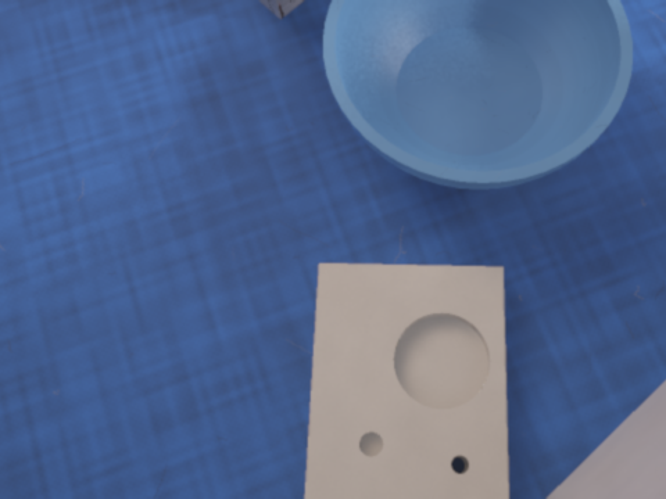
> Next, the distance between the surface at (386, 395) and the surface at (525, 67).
Approximately 5.7 inches.
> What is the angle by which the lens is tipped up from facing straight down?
Approximately 19°.
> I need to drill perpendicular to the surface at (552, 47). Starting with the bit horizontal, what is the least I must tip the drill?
Approximately 47°.
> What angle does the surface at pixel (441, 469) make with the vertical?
Approximately 90°.
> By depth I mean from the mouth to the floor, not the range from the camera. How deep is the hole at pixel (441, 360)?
Approximately 0.2 inches.
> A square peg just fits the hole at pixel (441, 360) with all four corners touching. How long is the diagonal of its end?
Approximately 1.3 inches.
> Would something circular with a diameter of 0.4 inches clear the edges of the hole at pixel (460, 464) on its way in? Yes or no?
No.
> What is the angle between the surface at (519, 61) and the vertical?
Approximately 90°.
